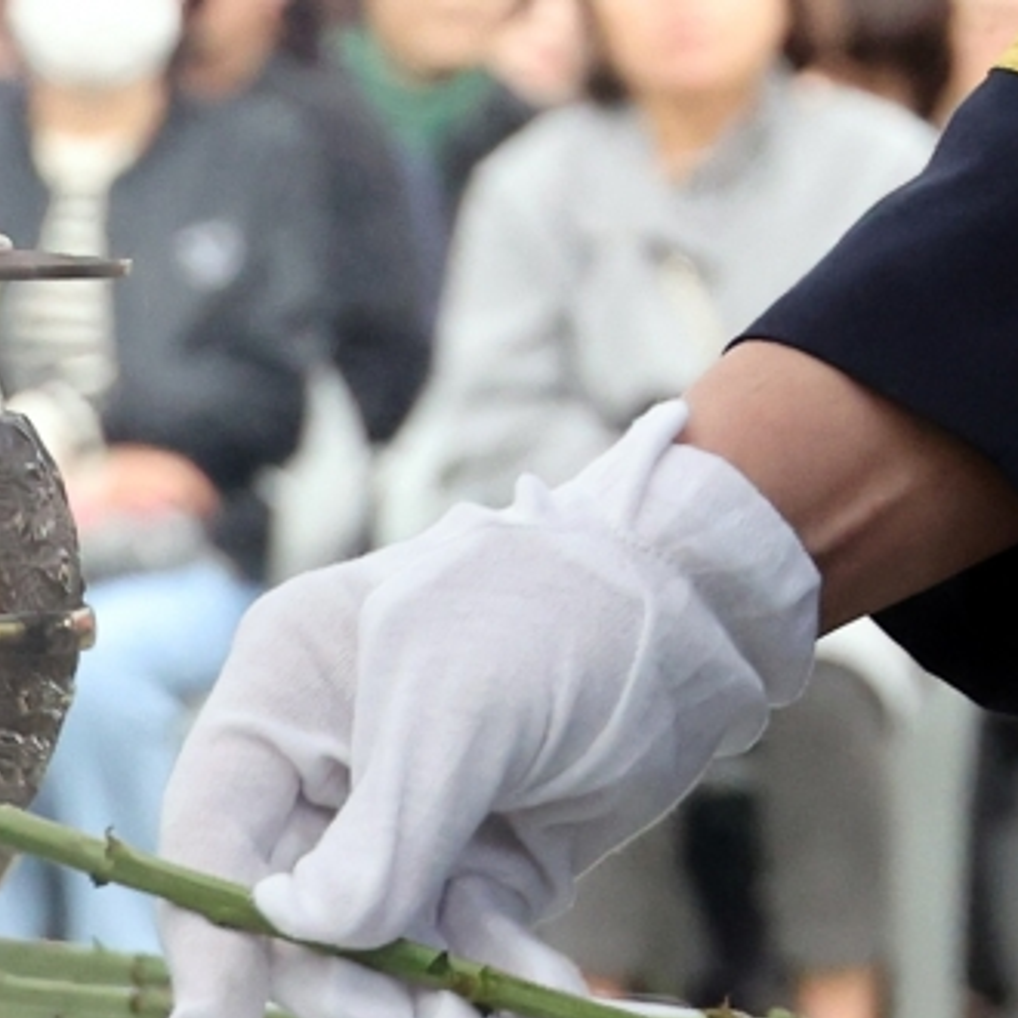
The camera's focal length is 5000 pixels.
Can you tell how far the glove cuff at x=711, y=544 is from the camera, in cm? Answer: The glove cuff at x=711, y=544 sits about 133.1cm away.
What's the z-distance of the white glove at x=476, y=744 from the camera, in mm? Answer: It's 1292mm away.
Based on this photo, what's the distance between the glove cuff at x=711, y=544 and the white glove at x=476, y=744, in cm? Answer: The distance is about 9.4cm.
